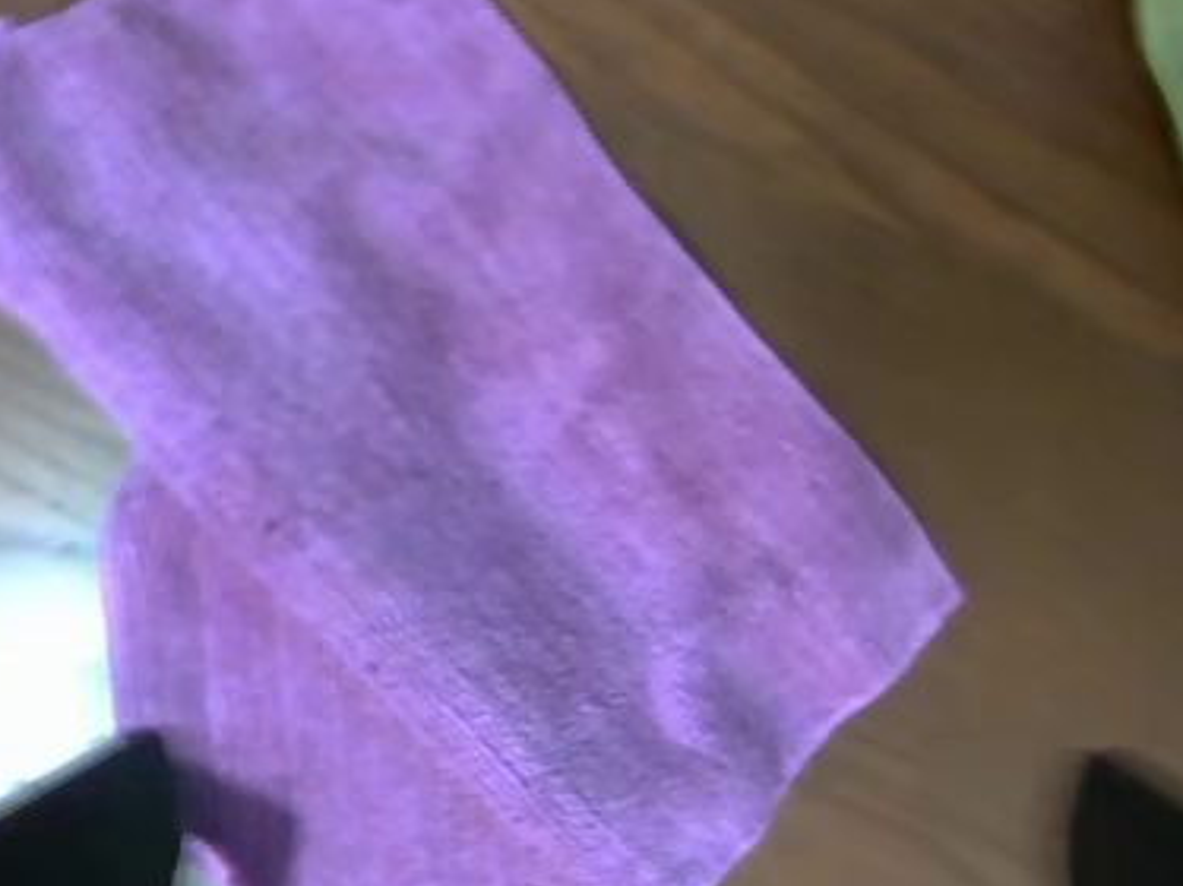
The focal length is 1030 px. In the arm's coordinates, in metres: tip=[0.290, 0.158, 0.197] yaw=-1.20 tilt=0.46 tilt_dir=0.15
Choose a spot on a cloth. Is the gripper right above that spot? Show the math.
Cloth: at (523, 574)
Spot straight below the gripper: (543, 579)
Error right in the image ~ -0.006 m
Error up in the image ~ 0.002 m
Image right, in the arm's axes = (cos(yaw), sin(yaw)) = (cos(-1.20), sin(-1.20)) = (0.362, -0.932)
Image up, in the arm's axes = (-sin(yaw), cos(yaw)) = (0.932, 0.362)
Move = error right * image right + error up * image up = -0.006 * (0.362, -0.932) + 0.002 * (0.932, 0.362) = (0.000, 0.006) m
Target = tip + move = (0.290, 0.158) + (0.000, 0.006) = (0.290, 0.164) m
Length of the move = sqrt(0.000**2 + 0.006**2) = 0.006 m
Lined up (within 0.02 m)? 0.006 < 0.02, so yes
